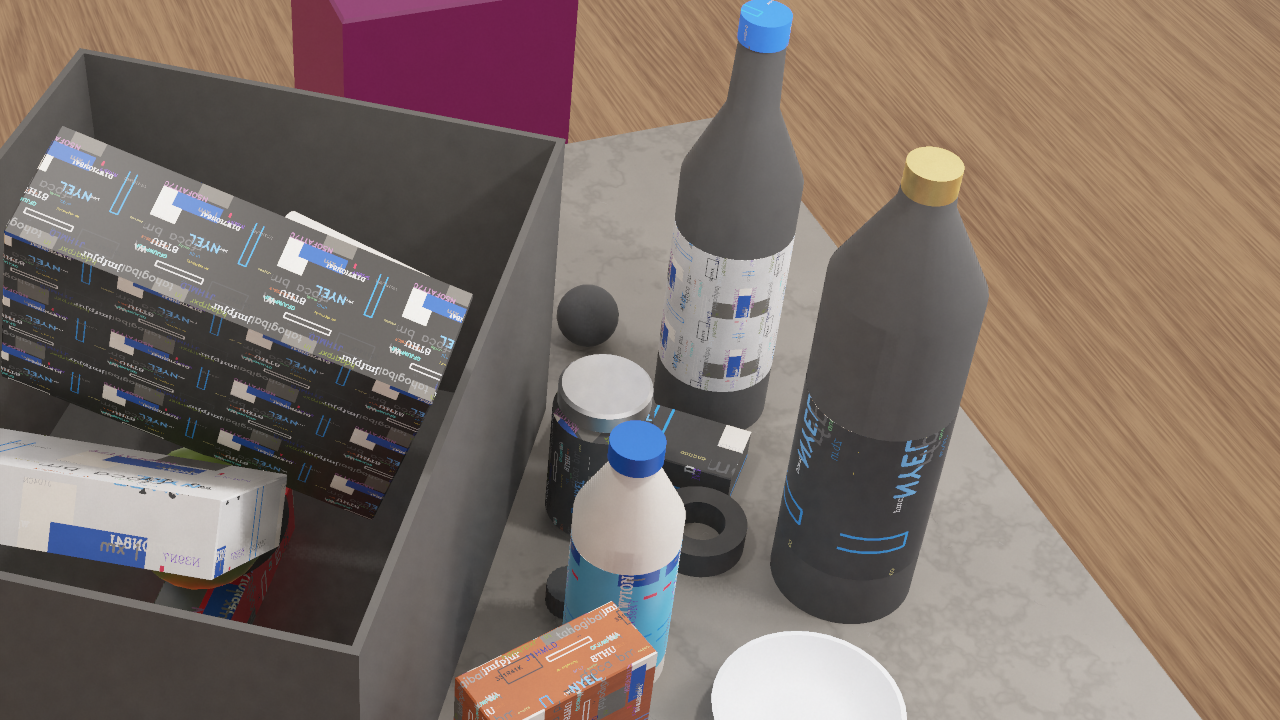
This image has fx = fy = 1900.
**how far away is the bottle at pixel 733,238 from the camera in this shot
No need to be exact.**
The bottle at pixel 733,238 sits about 115 centimetres away.

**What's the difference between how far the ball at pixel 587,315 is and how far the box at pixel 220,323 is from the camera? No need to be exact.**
Depth difference is 41 centimetres.

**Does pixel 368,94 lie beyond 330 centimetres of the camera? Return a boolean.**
False

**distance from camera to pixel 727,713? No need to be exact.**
Pixel 727,713 sits about 107 centimetres away.

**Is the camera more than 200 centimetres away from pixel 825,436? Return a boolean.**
False

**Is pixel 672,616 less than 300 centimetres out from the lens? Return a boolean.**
True

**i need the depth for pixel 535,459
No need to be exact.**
About 123 centimetres.

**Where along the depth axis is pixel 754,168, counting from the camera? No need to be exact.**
The camera is 112 centimetres from pixel 754,168.

